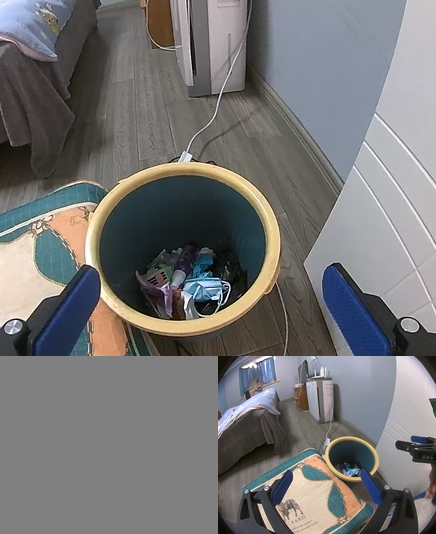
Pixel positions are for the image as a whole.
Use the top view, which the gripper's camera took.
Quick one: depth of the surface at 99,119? 99.8 cm
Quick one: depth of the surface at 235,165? 81.3 cm
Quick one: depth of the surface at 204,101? 105.2 cm
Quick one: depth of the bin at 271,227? 35.8 cm
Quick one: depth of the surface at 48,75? 78.3 cm
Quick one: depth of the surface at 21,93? 63.1 cm
